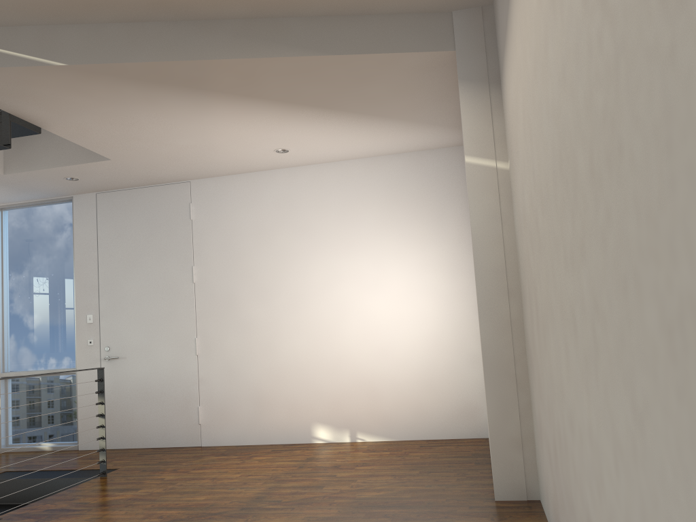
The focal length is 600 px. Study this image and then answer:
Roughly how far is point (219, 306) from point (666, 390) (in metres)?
4.44

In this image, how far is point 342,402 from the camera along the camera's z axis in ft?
15.3

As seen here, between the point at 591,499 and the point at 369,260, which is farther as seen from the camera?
the point at 369,260

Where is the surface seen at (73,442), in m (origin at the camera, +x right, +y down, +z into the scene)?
(-2.37, 1.43, 5.21)

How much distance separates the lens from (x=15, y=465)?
14.9 feet

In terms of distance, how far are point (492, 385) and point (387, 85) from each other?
1.75m

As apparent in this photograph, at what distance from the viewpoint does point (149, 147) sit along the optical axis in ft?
13.7

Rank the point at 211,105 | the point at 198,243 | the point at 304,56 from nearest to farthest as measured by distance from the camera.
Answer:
the point at 304,56
the point at 211,105
the point at 198,243

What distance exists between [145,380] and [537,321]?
3742 mm

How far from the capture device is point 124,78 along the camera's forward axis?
10.2 feet

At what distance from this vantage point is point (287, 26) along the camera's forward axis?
299 cm

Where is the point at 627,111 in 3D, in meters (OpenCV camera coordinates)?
(0.36, -0.22, 0.78)

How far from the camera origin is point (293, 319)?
4788 mm

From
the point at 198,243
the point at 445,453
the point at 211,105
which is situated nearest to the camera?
the point at 211,105

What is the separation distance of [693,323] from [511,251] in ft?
7.64

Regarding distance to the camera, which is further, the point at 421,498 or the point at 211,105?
the point at 211,105

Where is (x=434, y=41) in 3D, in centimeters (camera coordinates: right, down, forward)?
(44, -119, 303)

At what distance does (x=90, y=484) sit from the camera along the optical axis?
12.2ft

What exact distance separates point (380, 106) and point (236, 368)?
93.9 inches

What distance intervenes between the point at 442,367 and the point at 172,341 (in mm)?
2214

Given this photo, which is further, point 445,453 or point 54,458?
point 54,458

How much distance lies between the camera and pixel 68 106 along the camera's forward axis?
340cm

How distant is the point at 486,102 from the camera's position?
2.97 meters
